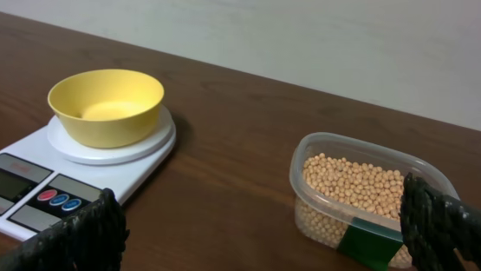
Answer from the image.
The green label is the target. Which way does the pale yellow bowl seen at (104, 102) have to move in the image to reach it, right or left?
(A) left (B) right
(B) right
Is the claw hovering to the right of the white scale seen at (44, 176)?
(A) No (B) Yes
(B) Yes
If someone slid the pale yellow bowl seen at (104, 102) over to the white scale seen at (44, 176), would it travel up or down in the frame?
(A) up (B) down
(B) down
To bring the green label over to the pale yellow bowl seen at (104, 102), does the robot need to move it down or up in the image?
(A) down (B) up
(B) up
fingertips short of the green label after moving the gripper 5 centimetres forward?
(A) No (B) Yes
(B) Yes
